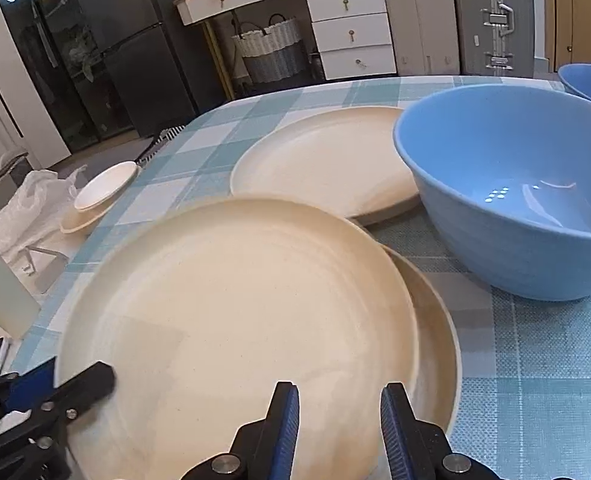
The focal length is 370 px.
Comparing how far pixel [409, 443] and pixel [509, 195] are from the camera, the nearer is pixel [409, 443].
The distance from the camera to pixel [121, 153] is 2447 millimeters.
The depth of pixel [210, 479] is 65 millimeters.
The distance between the lens and pixel [323, 251] is 199 millimeters.
The depth of pixel [178, 248] is 238 millimeters.
In camera coordinates, pixel [215, 92] has a depth of 2289 millimeters.
Pixel [210, 479] and pixel [509, 195] sit about 268 millimeters from each other.
Measured point to point, pixel [323, 251] and pixel [215, 92] are 2383 millimeters apart.
